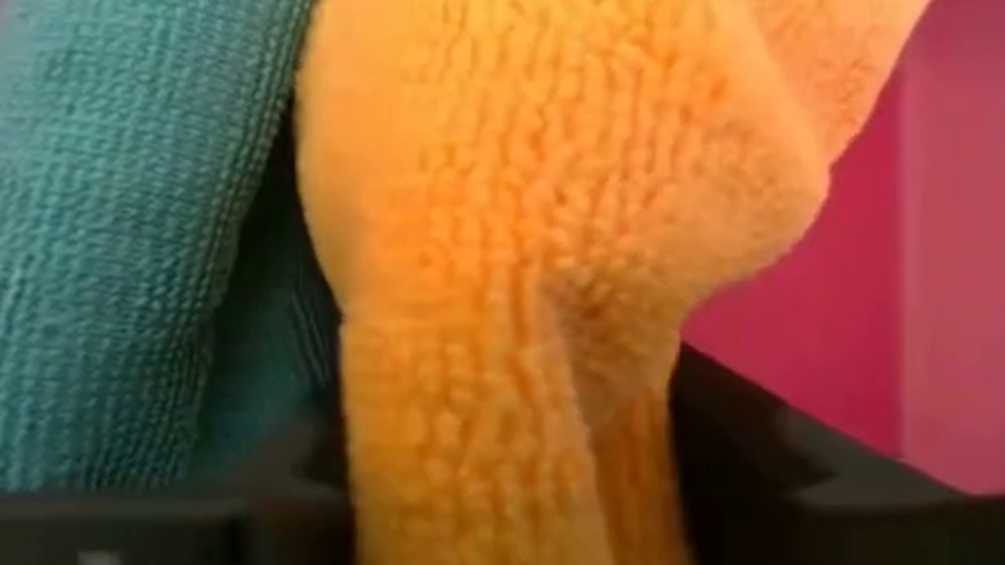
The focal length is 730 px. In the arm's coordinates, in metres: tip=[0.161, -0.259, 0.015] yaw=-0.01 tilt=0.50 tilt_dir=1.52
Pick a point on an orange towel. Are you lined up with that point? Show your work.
Orange towel: pixel (578, 198)
Going straight down, the gripper lands at: (530, 345)
Gap right in the image ≈ 0.000 m
Gap up in the image ≈ 0.015 m
Image right, in the arm's axes = (cos(yaw), sin(yaw)) = (cos(-0.01), sin(-0.01)) = (1.000, -0.010)
Image up, in the arm's axes = (-sin(yaw), cos(yaw)) = (0.010, 1.000)
Move = gap right × image right + gap up × image up = 0.000 × (1.000, -0.010) + 0.015 × (0.010, 1.000) = (0.000, 0.015) m
New position = tip + move = (0.161, -0.259) + (0.000, 0.015) = (0.161, -0.244) m
Distance to move = √(0.000² + 0.015²) = 0.015 m
Lined up (within 0.02 m)? 0.015 < 0.02, so yes
